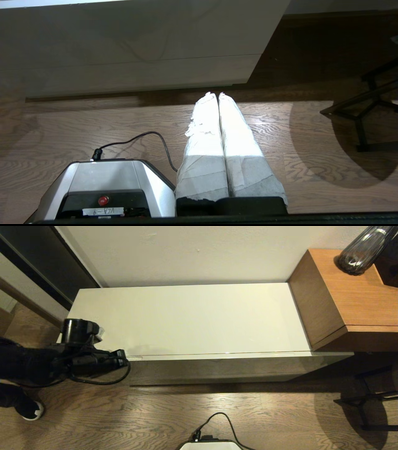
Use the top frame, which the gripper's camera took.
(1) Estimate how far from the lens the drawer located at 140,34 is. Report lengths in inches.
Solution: 19.4 in
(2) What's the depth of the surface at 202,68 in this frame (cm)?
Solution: 72.2 cm
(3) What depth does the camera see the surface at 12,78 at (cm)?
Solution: 71.7 cm
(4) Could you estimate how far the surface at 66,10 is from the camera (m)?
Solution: 0.399 m
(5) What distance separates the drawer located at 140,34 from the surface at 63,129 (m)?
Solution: 0.735 m
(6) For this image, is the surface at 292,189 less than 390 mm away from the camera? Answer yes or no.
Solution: no
